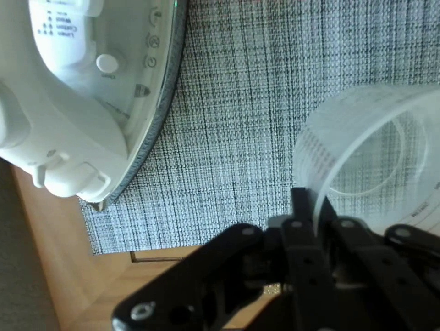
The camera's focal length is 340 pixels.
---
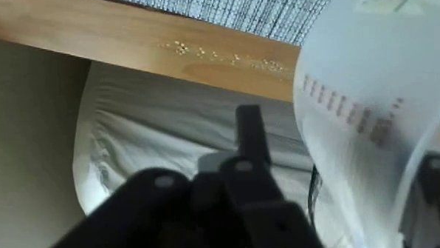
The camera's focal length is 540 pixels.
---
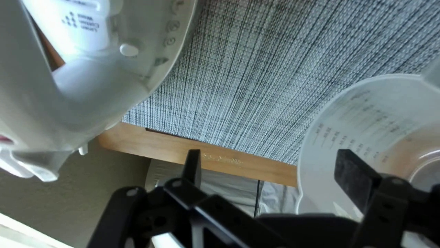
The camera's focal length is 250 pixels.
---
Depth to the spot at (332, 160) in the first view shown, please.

133 millimetres

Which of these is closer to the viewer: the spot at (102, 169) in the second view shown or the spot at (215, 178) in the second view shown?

the spot at (215, 178) in the second view shown

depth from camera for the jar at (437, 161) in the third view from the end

220 millimetres

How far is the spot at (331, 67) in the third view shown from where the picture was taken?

198 millimetres

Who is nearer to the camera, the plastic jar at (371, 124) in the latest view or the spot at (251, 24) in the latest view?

the spot at (251, 24) in the latest view

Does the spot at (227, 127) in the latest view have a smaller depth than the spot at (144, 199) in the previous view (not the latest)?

no

